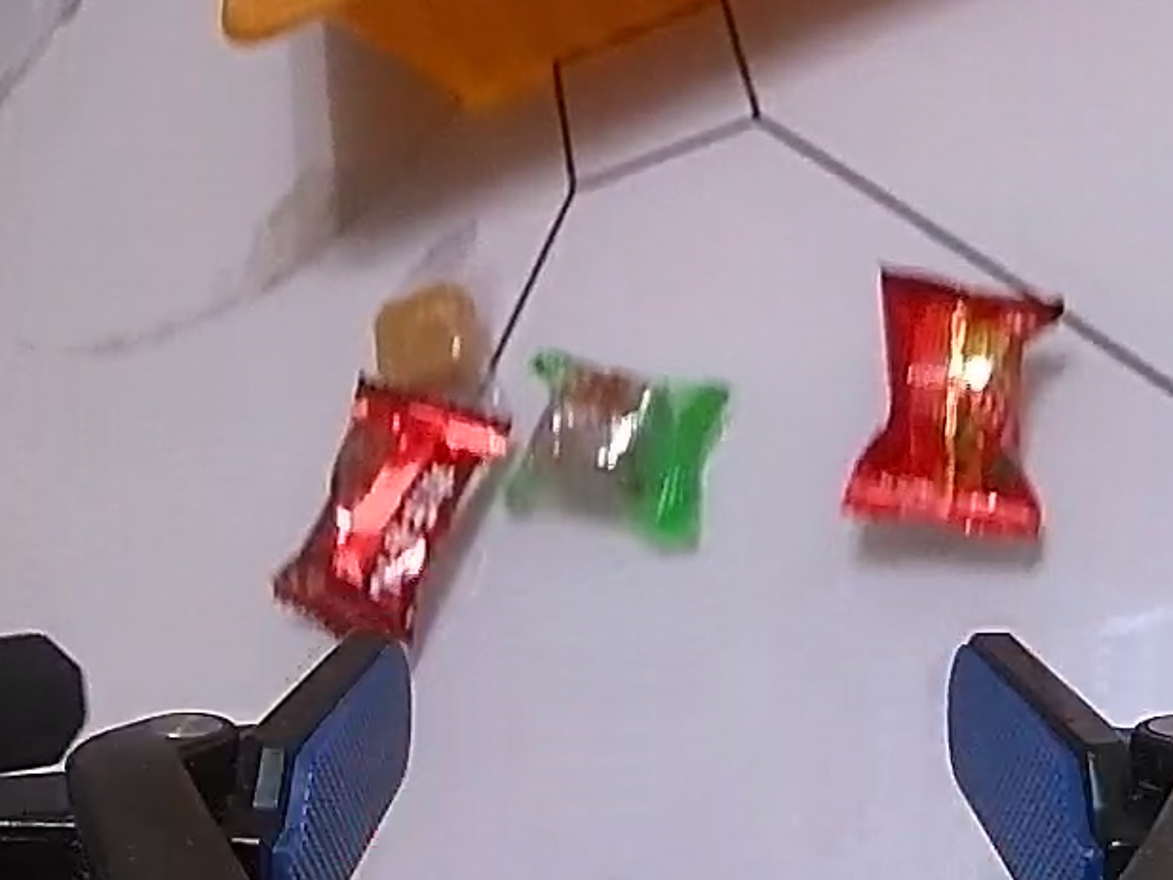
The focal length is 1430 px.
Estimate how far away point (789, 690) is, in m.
0.238
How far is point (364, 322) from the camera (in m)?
0.326
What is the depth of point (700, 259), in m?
0.300
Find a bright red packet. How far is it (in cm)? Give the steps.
Location: (942, 460)
Edges: (940, 525), (979, 293)
Span in the image = sqrt((979 - 940)^2 + (525 - 293)^2) = 235 px
Real span: about 4.0 cm
Distance = focal length * real span / span in the image = 1430 * 4.0 / 235 = 24.3 cm
